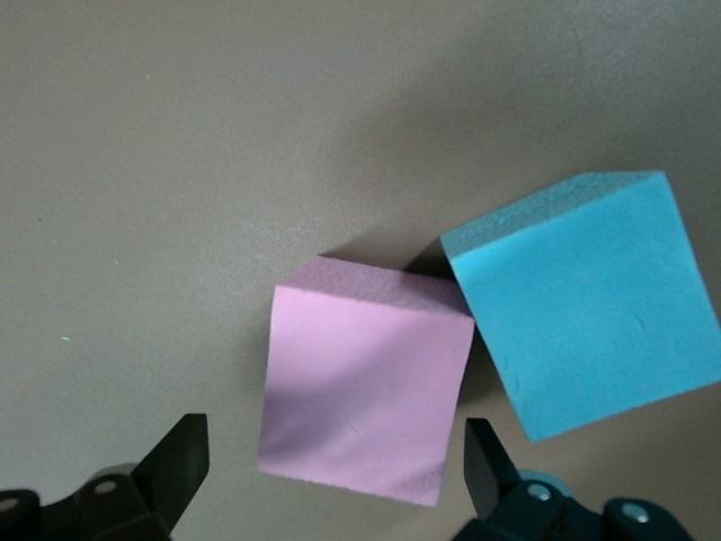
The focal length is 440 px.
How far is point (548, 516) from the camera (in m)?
0.096
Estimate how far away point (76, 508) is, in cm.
9.8
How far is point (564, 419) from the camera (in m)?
0.127
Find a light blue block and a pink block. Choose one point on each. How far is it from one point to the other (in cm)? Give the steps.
Light blue block: pixel (579, 278), depth ≈ 11.8 cm
Pink block: pixel (372, 343), depth ≈ 12.8 cm
Gap in the image plane ≈ 5.9 cm
Depth gap = 12.8 - 11.8 = 1.0 cm
Total distance = √(gap in the image plane² + depth gap²) = √(5.9² + 1.0²) = 6.0 cm
